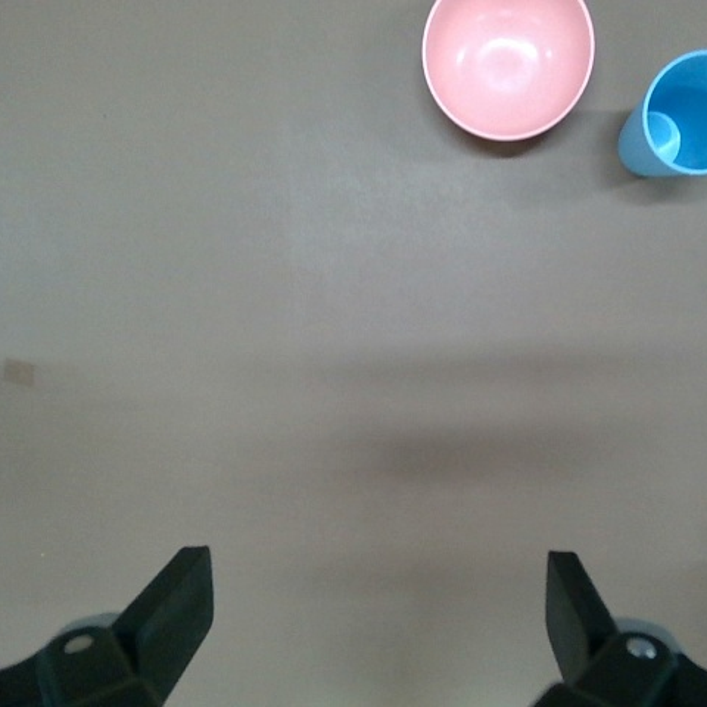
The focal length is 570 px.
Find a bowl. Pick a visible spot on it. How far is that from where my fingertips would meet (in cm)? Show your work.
Where the fingertips would meet: at (384, 563), depth ≈ 16.4 cm
Bowl: at (508, 62), depth ≈ 48.6 cm
Ahead = object depth - fingertip depth = 48.6 - 16.4 = 32.2 cm
Right of the fingertips ≈ 8.5 cm
Down from the fingertips ≈ -31.1 cm
Distance = sqrt(ahead^2 + right^2 + down^2) = sqrt(32.2^2 + 8.5^2 + (-31.1)^2) = 45.6 cm
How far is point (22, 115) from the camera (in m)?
0.519
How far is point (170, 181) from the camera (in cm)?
52.4
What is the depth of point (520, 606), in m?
0.581
